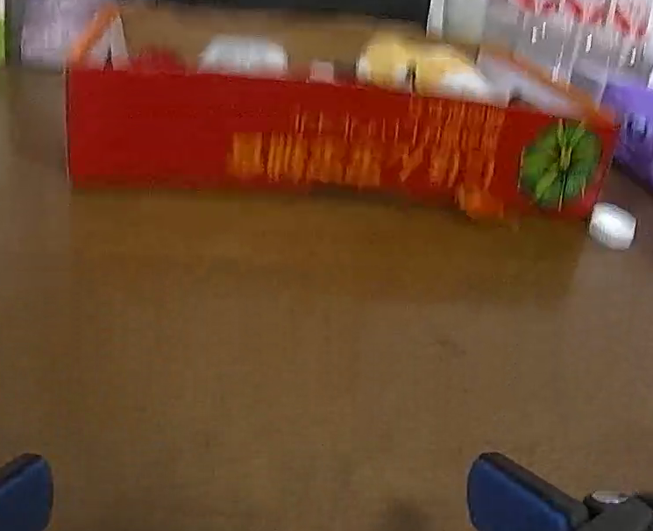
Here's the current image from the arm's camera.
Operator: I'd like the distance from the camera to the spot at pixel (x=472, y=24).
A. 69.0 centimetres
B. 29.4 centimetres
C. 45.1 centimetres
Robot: A
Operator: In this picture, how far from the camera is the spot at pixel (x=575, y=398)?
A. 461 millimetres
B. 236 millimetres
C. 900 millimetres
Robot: B
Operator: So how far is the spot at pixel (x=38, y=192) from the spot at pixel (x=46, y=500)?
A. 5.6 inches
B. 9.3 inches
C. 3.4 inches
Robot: B
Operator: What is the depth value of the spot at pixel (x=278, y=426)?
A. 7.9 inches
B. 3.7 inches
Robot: A
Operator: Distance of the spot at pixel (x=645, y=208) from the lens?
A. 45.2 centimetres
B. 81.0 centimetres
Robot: A
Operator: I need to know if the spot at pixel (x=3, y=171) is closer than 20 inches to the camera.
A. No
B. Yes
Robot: B
